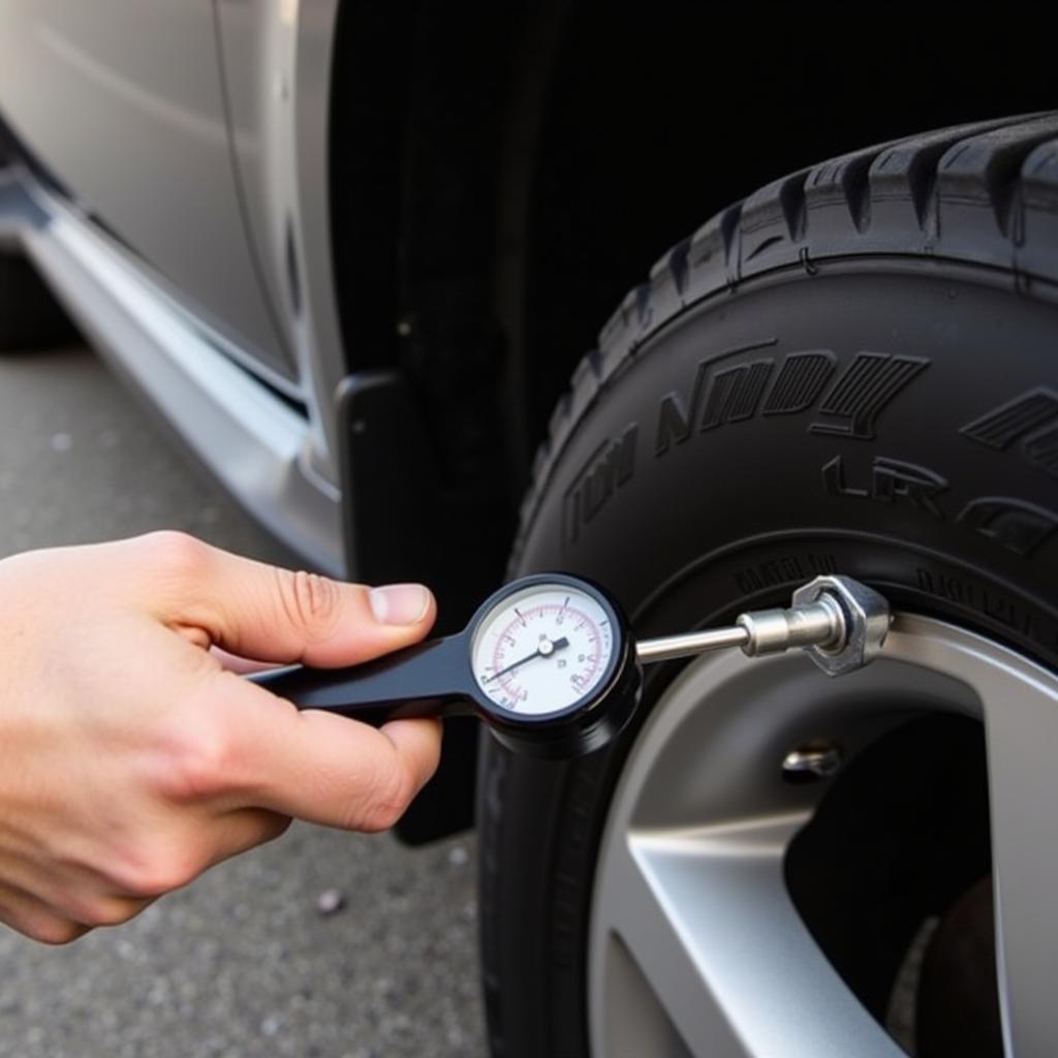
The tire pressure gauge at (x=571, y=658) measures 0.047 metres across.
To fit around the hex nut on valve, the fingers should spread 0.024 metres.
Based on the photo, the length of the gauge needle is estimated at 0.026 metres.
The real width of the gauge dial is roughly 0.040 metres.
